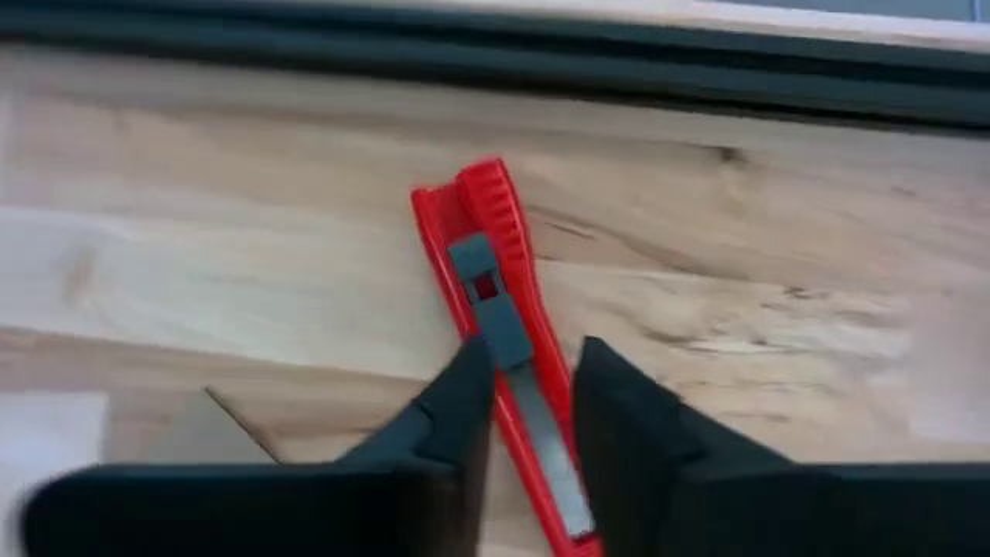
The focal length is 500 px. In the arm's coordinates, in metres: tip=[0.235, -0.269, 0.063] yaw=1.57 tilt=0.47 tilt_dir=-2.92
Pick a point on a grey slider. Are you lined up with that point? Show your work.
Grey slider: at (472, 254)
Where the gripper would land: (541, 352)
Offset right in the image: about -0.022 m
Offset up in the image: about 0.031 m
Image right, in the arm's axes = (cos(yaw), sin(yaw)) = (cos(1.57), sin(1.57)) = (0.001, 1.000)
Image up, in the arm's axes = (-sin(yaw), cos(yaw)) = (-1.000, 0.001)
Move = offset right * image right + offset up * image up = -0.022 * (0.001, 1.000) + 0.031 * (-1.000, 0.001) = (-0.031, -0.022) m
Target = tip + move = (0.235, -0.269) + (-0.031, -0.022) = (0.204, -0.291) m
Length of the move = sqrt((-0.031)^2 + (-0.022)^2) = 0.038 m
Lined up (within 0.02 m)? 0.038 >= 0.02, so no
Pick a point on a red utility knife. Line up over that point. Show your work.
Red utility knife: at (469, 211)
Where the gripper would land: (541, 352)
Offset right in the image: about -0.024 m
Offset up in the image: about 0.046 m
Image right, in the arm's axes = (cos(yaw), sin(yaw)) = (cos(1.57), sin(1.57)) = (0.001, 1.000)
Image up, in the arm's axes = (-sin(yaw), cos(yaw)) = (-1.000, 0.001)
Move = offset right * image right + offset up * image up = -0.024 * (0.001, 1.000) + 0.046 * (-1.000, 0.001) = (-0.046, -0.024) m
Target = tip + move = (0.235, -0.269) + (-0.046, -0.024) = (0.189, -0.293) m
Length of the move = sqrt((-0.046)^2 + (-0.024)^2) = 0.052 m
Lined up before moving (within 0.02 m)? 0.052 >= 0.02, so no
